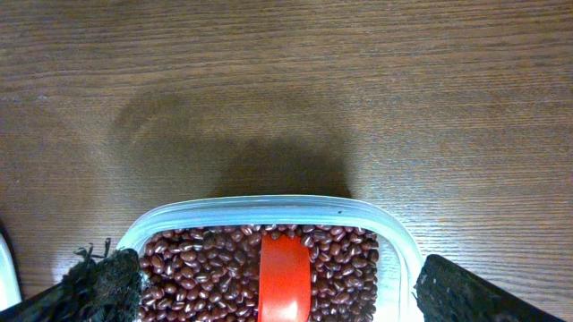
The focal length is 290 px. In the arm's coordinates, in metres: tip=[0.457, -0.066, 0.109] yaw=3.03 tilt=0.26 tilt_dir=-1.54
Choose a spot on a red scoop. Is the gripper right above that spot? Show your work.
Red scoop: pixel (285, 260)
Spot straight below the gripper: (287, 217)
Error right in the picture ≈ -0.001 m
Error up in the picture ≈ -0.033 m
Picture right, in the arm's axes = (cos(yaw), sin(yaw)) = (cos(3.03), sin(3.03)) = (-0.994, 0.111)
Picture up, in the arm's axes = (-sin(yaw), cos(yaw)) = (-0.111, -0.994)
Move = error right * picture right + error up * picture up = -0.001 * (-0.994, 0.111) + (-0.033) * (-0.111, -0.994) = (0.005, 0.033) m
New position = tip + move = (0.457, -0.066) + (0.005, 0.033) = (0.462, -0.033) m
Distance to move = sqrt(0.005^2 + 0.033^2) = 0.033 m
Lined up (within 0.02 m)? 0.033 >= 0.02, so no
